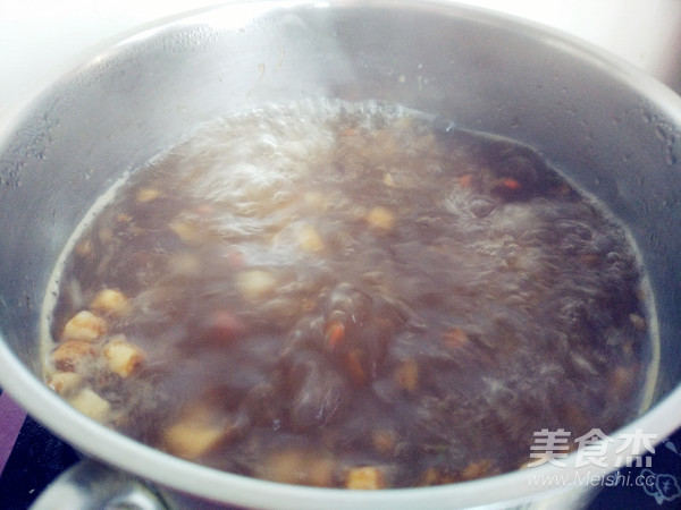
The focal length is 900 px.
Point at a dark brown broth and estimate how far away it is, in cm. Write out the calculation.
Location: (359, 302)
Endpoints: (64, 288), (645, 315)
Size in pixels = √((645 - 64)² + (315 - 288)²) = 582 px
Real size ≈ 20.0 cm
Distance = focal length × real size / size in pixels = 900 × 20.0 / 582 = 30.9 cm
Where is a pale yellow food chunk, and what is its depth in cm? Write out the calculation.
Location: (192, 439)
Endpoints: (166, 442), (224, 434)
Size in pixels = √((224 - 166)² + (442 - 434)²) = 59 px
Real size ≈ 1.7 cm
Distance = focal length × real size / size in pixels = 900 × 1.7 / 59 = 25.9 cm
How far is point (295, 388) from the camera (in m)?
0.278
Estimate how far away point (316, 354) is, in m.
0.288
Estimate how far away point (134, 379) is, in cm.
28.3
